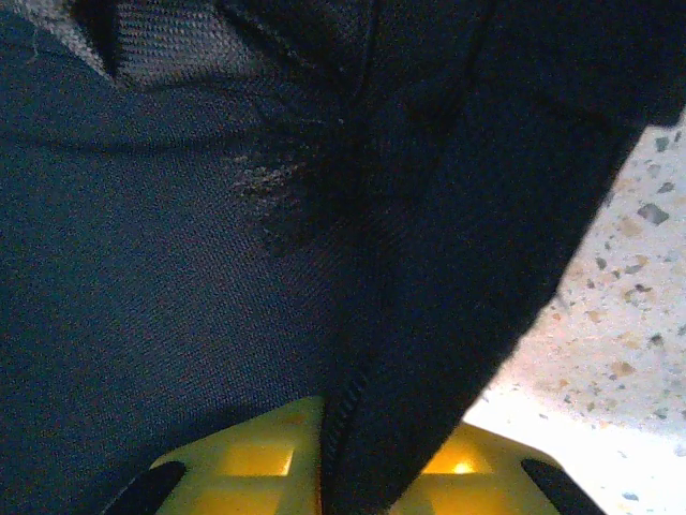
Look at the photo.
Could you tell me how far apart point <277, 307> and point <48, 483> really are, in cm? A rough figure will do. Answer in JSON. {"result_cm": 11}
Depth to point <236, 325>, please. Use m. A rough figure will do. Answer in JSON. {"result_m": 0.11}
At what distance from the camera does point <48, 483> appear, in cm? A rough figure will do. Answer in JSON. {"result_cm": 15}
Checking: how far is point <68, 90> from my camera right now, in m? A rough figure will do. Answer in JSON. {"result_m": 0.13}
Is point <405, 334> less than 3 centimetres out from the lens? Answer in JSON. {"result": false}
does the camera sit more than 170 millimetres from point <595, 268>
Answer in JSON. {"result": false}
